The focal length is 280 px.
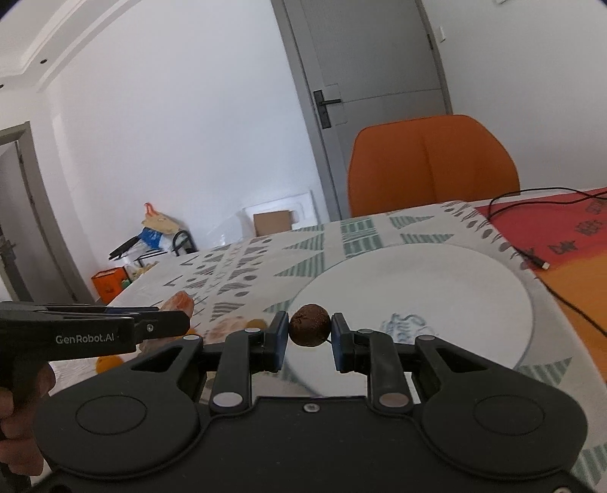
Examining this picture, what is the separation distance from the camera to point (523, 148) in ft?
2.70

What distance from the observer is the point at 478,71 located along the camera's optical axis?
0.94m

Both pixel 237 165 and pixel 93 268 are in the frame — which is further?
pixel 93 268

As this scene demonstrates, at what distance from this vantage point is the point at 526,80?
0.64m

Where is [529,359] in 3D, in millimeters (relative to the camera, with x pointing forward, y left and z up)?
(160, -169, -84)

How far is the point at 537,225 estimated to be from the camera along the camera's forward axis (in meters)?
0.33

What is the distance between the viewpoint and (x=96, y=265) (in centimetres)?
220.6

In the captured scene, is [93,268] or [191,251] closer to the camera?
[191,251]

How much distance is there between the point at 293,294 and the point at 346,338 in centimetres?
24.7

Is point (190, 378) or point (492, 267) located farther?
point (492, 267)

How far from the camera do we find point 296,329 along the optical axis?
0.409ft

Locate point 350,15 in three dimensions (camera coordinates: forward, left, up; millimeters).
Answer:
(1237, -229, 1396)

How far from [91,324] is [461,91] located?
168.2cm

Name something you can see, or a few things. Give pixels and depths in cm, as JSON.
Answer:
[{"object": "rough skin", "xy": [309, 330], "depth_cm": 12.4}]

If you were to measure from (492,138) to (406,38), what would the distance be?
1.16 m

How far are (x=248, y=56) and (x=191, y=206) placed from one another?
1092 mm

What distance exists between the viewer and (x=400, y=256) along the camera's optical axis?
0.30 m

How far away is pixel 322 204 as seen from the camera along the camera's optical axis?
1769 millimetres
